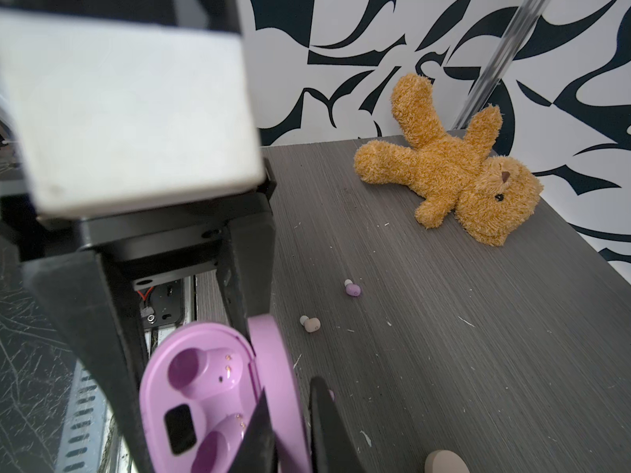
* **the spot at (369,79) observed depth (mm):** 628
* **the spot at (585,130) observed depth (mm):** 565
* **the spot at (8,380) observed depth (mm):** 267
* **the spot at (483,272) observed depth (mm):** 464
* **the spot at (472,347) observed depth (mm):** 384
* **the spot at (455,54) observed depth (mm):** 645
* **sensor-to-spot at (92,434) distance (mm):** 256
